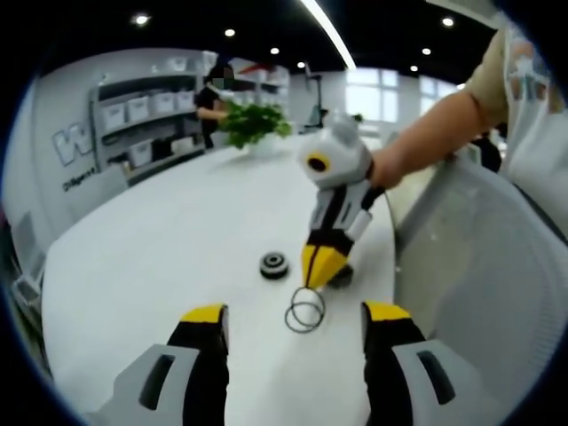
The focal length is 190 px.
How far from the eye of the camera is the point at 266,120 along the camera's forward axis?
76.6cm

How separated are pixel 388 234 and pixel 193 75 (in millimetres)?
2627

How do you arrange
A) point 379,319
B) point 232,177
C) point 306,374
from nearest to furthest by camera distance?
point 379,319 < point 306,374 < point 232,177

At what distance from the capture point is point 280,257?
0.868 feet

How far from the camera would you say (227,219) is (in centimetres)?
40.5

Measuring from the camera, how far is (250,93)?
286.7 cm

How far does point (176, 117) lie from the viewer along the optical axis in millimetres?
2030

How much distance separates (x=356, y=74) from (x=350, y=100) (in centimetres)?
80.1

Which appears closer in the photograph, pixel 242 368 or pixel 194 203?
pixel 242 368

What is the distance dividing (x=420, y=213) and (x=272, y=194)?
0.365m

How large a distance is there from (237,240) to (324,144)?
236 mm

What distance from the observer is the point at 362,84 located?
147.25 inches

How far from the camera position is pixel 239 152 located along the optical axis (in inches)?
44.67

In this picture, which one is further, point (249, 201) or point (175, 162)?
point (175, 162)

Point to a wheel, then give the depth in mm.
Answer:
[274,264], 254 mm

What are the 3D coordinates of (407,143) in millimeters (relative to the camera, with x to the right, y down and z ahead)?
(169, -108, 221)

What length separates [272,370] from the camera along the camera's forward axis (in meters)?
0.145

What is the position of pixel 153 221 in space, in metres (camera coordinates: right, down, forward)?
(-0.380, 0.009, 0.420)
